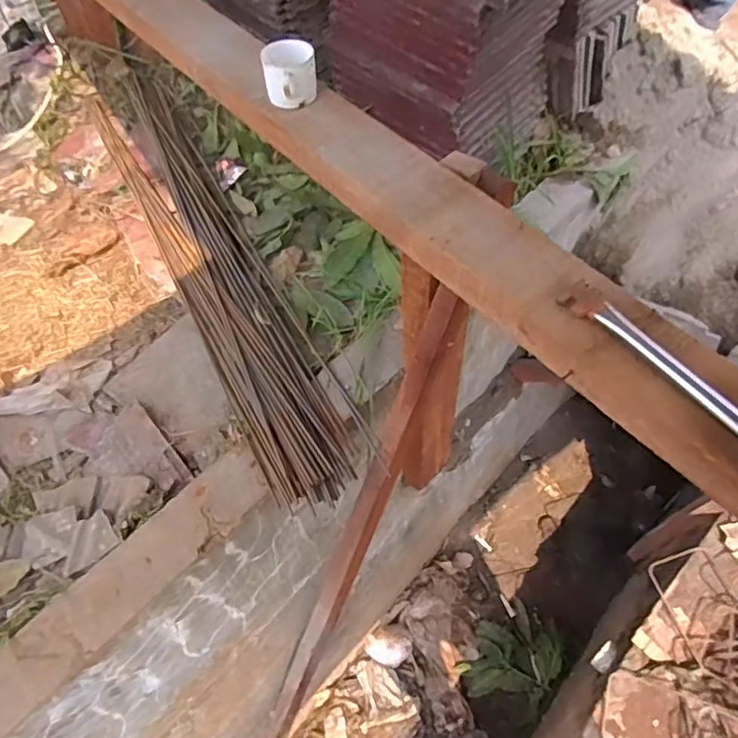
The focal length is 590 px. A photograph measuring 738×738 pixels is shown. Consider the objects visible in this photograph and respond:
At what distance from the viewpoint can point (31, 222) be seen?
1488 mm

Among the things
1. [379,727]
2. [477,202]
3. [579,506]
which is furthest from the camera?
[579,506]

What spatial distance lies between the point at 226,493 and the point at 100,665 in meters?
0.323

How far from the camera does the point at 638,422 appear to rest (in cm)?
62.5

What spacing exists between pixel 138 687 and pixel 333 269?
885 mm

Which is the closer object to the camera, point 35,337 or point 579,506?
point 35,337

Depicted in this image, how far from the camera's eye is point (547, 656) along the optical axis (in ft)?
5.466

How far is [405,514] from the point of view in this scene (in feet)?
4.927

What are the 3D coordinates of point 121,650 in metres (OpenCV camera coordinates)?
(-0.393, 0.445, 0.938)

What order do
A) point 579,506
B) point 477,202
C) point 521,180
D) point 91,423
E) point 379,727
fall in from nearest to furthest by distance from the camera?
point 477,202
point 91,423
point 521,180
point 379,727
point 579,506

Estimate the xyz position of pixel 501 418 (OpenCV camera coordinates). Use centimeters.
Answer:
(36.6, 13.6, 163.4)

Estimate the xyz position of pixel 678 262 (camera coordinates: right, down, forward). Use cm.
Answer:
(71.4, -24.7, 136.9)

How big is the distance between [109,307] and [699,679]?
1.463m

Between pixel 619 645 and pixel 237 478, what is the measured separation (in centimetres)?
92.4

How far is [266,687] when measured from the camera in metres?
1.344

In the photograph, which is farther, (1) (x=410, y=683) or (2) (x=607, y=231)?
(1) (x=410, y=683)

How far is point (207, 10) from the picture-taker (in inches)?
42.38

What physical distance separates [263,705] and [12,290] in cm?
110.1

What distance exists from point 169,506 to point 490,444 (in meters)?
0.936

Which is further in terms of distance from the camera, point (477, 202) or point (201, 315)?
point (201, 315)

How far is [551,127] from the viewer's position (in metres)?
1.500

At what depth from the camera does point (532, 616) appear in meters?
1.791

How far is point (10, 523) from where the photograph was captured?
1.053m
